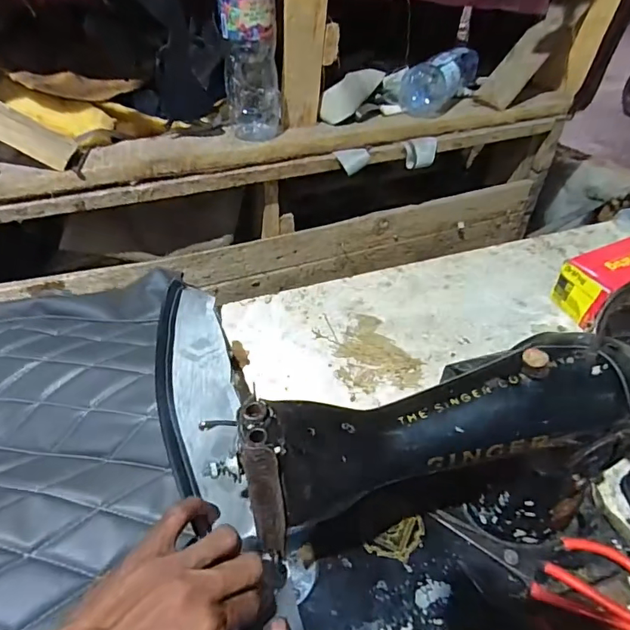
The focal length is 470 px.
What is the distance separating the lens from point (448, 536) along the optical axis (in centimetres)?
40.7

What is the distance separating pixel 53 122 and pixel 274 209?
11.69 inches

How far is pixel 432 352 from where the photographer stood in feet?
1.838

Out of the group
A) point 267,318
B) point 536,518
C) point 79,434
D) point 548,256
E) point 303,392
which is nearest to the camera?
point 536,518

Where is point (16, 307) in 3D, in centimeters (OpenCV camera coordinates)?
(-38.7, -1.0, 61.0)

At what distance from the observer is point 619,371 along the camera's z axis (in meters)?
0.306

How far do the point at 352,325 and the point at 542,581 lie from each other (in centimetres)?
32.4

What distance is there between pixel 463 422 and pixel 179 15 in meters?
0.528

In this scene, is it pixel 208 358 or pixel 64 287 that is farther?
pixel 64 287

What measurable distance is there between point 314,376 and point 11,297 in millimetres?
410

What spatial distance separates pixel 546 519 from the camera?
38.5 centimetres

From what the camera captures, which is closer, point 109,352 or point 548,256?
point 109,352

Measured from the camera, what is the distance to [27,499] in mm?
405

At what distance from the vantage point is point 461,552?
397 mm

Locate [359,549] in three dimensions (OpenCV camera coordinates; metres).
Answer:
(0.038, 0.199, 0.398)

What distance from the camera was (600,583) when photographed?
0.388 metres

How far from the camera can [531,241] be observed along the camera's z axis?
2.344 feet

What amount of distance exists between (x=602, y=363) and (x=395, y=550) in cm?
22.6

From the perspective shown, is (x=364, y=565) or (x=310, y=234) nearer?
(x=364, y=565)

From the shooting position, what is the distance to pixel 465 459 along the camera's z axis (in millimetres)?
296

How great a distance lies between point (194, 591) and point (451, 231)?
27.49 inches

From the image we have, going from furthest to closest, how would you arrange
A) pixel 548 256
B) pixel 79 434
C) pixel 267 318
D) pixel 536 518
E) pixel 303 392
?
pixel 548 256, pixel 267 318, pixel 303 392, pixel 79 434, pixel 536 518

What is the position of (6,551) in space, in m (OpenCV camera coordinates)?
(-0.245, 0.188, 0.374)
